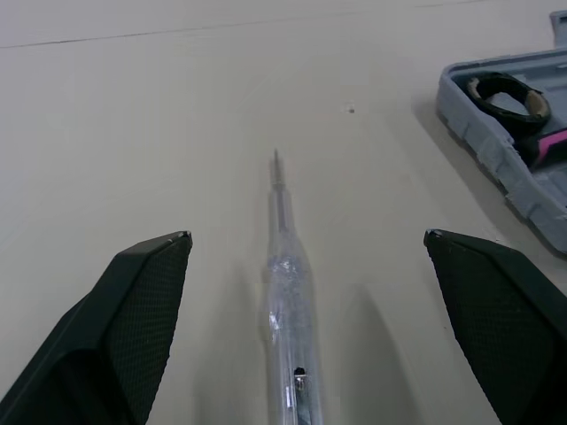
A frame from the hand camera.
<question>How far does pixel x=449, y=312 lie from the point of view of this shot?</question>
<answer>Roughly 9.1 cm.</answer>
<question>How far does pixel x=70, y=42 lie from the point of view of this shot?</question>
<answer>Roughly 24.2 cm.</answer>
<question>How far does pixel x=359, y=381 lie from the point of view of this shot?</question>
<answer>Roughly 11.1 cm.</answer>
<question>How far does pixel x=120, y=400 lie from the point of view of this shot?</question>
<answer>Roughly 6.1 cm.</answer>
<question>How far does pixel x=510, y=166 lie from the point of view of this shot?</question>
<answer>Roughly 15.1 cm.</answer>
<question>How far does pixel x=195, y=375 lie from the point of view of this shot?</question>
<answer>Roughly 11.2 cm.</answer>
